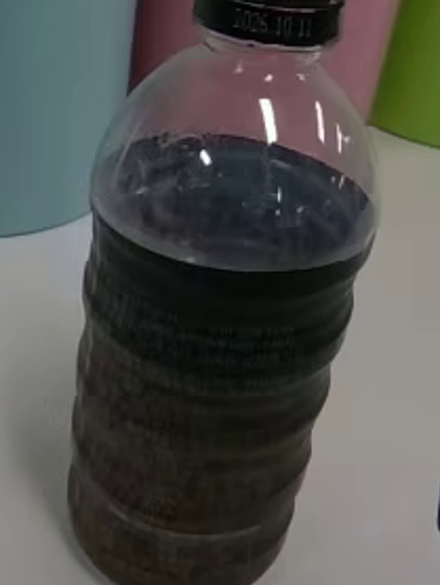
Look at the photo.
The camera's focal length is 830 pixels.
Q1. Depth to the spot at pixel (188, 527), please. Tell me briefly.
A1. Roughly 22cm from the viewpoint.

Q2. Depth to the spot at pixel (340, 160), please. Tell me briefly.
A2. Roughly 18cm from the viewpoint.

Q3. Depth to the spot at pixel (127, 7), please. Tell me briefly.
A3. Roughly 38cm from the viewpoint.

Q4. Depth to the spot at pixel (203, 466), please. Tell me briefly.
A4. Roughly 21cm from the viewpoint.

